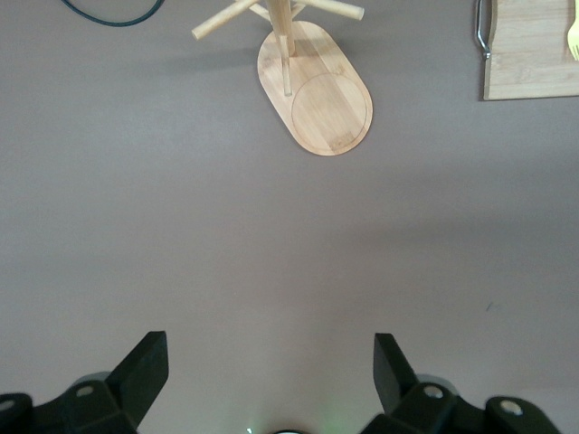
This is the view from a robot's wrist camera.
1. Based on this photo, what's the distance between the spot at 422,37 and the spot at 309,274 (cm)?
42.8
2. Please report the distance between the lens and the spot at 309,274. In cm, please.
62.9
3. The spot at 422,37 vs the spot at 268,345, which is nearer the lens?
spot at 422,37
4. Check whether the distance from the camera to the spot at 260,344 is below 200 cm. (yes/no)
Yes
